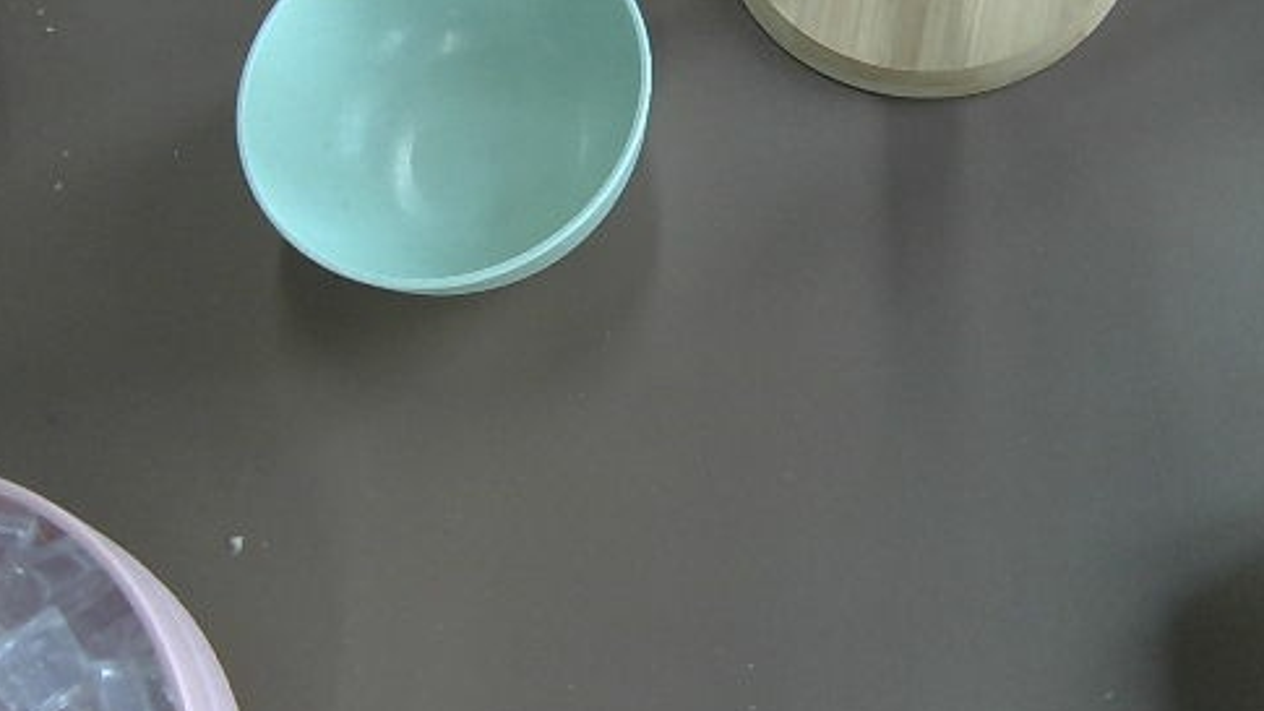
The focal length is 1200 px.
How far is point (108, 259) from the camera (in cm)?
43.9
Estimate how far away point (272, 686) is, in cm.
38.3
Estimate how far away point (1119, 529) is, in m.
0.369
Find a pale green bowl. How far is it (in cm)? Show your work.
Position in the image: (446, 84)
Edges: (238, 98), (647, 98)
Size in the image = 647 - 238 = 409 px
Actual size ≈ 13.3 cm
Distance from the camera = focal length * actual size / size in the image = 1200 * 13.3 / 409 = 39.0 cm
